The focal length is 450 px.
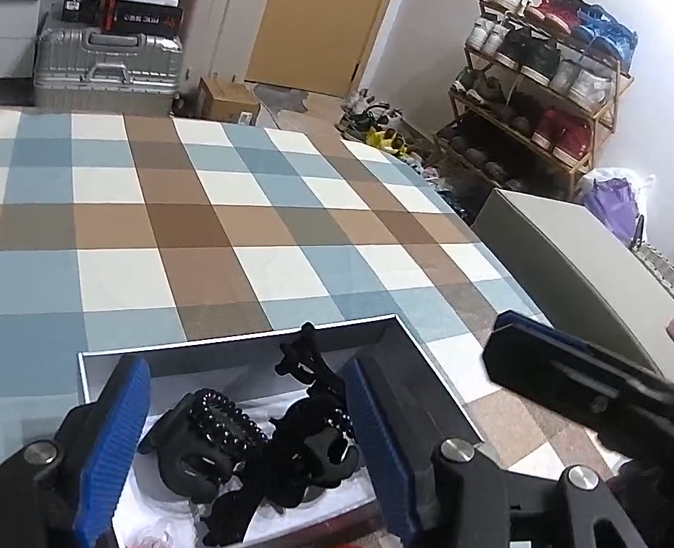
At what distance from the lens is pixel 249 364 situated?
22.8 centimetres

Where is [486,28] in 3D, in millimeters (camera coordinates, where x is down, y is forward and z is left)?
(-927, 1490, -625)

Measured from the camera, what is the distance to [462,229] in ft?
1.91

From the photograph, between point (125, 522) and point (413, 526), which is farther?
point (125, 522)

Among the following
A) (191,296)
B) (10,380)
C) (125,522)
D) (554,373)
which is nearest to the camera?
(554,373)

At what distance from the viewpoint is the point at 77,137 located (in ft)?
1.33

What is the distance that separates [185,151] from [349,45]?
2173 millimetres

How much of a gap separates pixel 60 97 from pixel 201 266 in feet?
3.91

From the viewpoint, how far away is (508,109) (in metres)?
1.53

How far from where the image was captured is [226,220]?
39.2cm

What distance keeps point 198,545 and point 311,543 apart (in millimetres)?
59

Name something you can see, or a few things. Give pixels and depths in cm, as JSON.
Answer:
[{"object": "grey open box", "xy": [233, 340], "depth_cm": 20.8}]

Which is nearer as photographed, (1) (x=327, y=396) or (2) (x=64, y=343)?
(1) (x=327, y=396)

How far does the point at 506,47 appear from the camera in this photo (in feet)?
4.64

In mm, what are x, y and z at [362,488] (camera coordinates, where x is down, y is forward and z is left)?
(124, 241, -19)

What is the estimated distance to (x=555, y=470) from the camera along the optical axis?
1.021ft

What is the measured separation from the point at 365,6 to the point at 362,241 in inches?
88.12

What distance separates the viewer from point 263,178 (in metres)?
0.48
